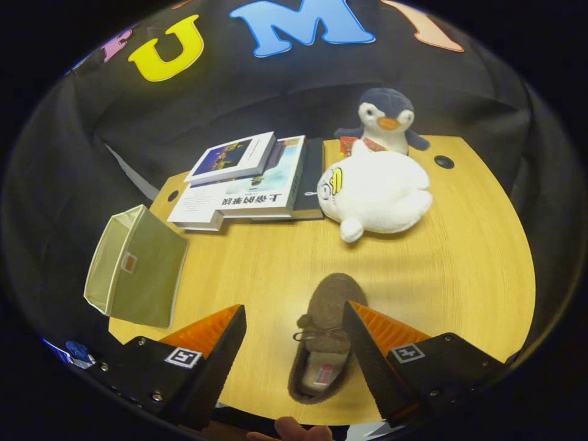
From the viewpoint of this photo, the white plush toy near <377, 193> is 27.1cm away.
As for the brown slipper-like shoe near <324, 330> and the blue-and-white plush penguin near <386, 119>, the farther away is the blue-and-white plush penguin.
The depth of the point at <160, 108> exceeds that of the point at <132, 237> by 22.1cm.
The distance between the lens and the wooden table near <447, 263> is 26.2cm.
